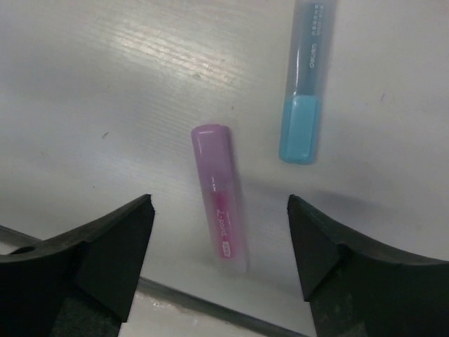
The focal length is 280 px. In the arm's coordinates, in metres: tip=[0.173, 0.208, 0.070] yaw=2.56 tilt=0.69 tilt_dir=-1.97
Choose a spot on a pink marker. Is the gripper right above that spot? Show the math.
Pink marker: at (221, 197)
Where the gripper would land: (232, 181)
Offset right in the image ≈ -0.008 m
Offset up in the image ≈ -0.012 m
Image right, in the arm's axes = (cos(yaw), sin(yaw)) = (cos(2.56), sin(2.56)) = (-0.836, 0.549)
Image up, in the arm's axes = (-sin(yaw), cos(yaw)) = (-0.549, -0.836)
Move = offset right · image right + offset up · image up = -0.008 · (-0.836, 0.549) + (-0.012) · (-0.549, -0.836) = (0.013, 0.006) m
Target = tip + move = (0.173, 0.208) + (0.013, 0.006) = (0.186, 0.214) m
Length of the move = √(0.013² + 0.006²) = 0.014 m
Lined up (within 0.02 m)? 0.014 < 0.02, so yes
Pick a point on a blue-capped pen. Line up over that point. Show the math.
Blue-capped pen: at (305, 91)
Where the gripper would land: (232, 181)
Offset right in the image ≈ 0.046 m
Offset up in the image ≈ 0.060 m
Image right, in the arm's axes = (cos(yaw), sin(yaw)) = (cos(2.56), sin(2.56)) = (-0.836, 0.549)
Image up, in the arm's axes = (-sin(yaw), cos(yaw)) = (-0.549, -0.836)
Move = offset right · image right + offset up · image up = 0.046 · (-0.836, 0.549) + 0.060 · (-0.549, -0.836) = (-0.071, -0.025) m
Target = tip + move = (0.173, 0.208) + (-0.071, -0.025) = (0.102, 0.183) m
Length of the move = √((-0.071)² + (-0.025)²) = 0.075 m
Lined up already (within 0.02 m)? 0.075 ≥ 0.02, so no
